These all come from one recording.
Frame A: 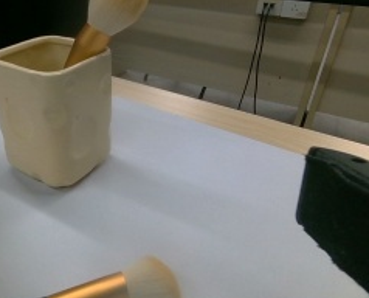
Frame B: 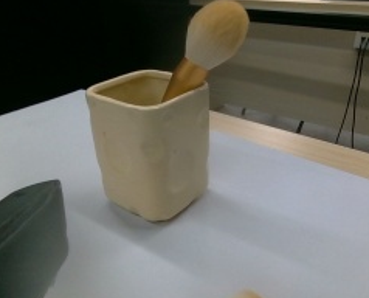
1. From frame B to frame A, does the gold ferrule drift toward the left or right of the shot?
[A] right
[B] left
B
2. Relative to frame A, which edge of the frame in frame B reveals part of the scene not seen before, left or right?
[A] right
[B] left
B
